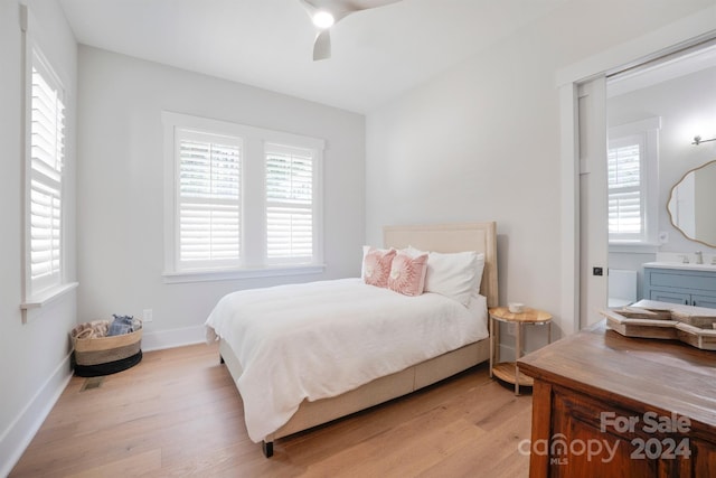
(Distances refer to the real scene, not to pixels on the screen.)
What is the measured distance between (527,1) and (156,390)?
13.2 feet

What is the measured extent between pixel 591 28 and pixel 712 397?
258cm

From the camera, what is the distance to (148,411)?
2039mm

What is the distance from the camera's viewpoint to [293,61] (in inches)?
122

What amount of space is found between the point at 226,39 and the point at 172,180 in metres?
1.46

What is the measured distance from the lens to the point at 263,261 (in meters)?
3.72

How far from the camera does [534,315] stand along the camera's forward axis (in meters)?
2.33

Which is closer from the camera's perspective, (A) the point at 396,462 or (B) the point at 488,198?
(A) the point at 396,462

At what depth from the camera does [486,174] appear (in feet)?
9.56

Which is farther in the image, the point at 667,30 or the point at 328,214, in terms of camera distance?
the point at 328,214

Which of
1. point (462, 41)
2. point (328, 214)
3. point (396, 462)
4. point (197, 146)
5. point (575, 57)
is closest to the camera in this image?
point (396, 462)

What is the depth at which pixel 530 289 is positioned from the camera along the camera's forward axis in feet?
8.53

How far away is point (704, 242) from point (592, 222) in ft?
6.52

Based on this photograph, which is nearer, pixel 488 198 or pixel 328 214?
pixel 488 198

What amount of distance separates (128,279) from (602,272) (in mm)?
4096

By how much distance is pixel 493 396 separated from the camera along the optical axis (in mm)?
2225

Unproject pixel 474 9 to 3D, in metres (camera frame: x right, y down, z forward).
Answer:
(0.90, -1.77, 2.38)

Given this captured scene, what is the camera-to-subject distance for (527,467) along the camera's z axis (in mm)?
1542

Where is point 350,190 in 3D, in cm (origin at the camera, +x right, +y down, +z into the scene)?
(-10, -69, 440)

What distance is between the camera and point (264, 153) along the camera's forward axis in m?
3.69

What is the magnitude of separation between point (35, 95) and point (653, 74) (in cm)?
536

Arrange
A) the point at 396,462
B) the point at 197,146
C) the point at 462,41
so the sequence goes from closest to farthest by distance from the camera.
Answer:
the point at 396,462, the point at 462,41, the point at 197,146

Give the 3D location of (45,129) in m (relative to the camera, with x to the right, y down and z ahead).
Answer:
(-2.13, -0.75, 2.10)
